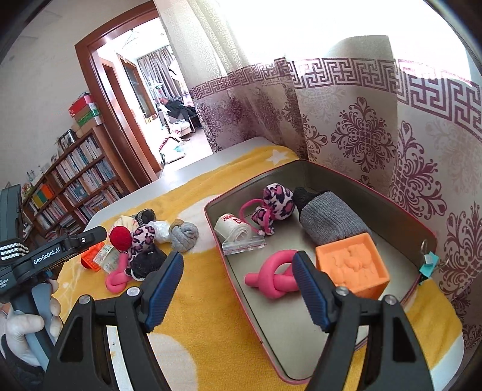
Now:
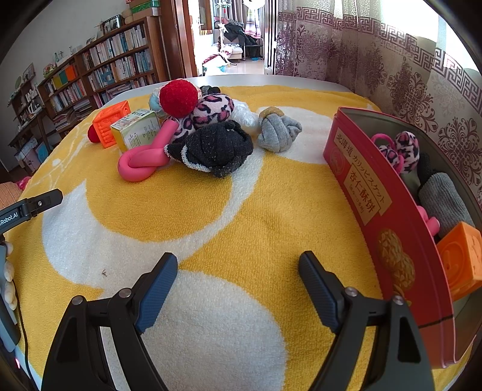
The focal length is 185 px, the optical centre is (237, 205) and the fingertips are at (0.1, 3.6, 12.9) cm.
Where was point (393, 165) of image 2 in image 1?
[261, 224]
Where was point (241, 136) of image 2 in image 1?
[156, 253]
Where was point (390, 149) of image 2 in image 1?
[260, 209]
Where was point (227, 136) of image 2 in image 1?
[147, 259]
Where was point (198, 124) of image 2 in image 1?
[138, 250]
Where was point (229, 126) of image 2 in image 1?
[147, 252]
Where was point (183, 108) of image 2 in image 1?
[124, 246]
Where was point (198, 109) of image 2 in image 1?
[133, 242]
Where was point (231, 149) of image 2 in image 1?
[151, 265]
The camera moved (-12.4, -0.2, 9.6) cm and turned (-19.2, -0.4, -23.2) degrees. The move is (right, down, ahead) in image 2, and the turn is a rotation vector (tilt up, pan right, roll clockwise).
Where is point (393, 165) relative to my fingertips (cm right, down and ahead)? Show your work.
Match in image 1: (261, 224)
Lens distortion: too large to triangulate
Depth ≈ 14.0 cm
Right of the camera ≈ 16.4 cm
Down from the camera ≈ -4.2 cm
From the fingertips = (right, down, depth) - fingertips = (16.4, -4.2, 14.0) - (0.1, 3.6, 12.9) = (16.3, -7.8, 1.1) cm
Between the fingers? no
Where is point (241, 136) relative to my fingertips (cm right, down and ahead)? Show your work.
Match in image 1: (156, 253)
Lens distortion: too large to triangulate
Depth ≈ 15.2 cm
Right of the camera ≈ 0.3 cm
Down from the camera ≈ -6.0 cm
From the fingertips = (right, down, depth) - fingertips = (0.3, -6.0, 15.2) - (0.1, 3.6, 12.9) = (0.2, -9.6, 2.3) cm
Between the fingers? no
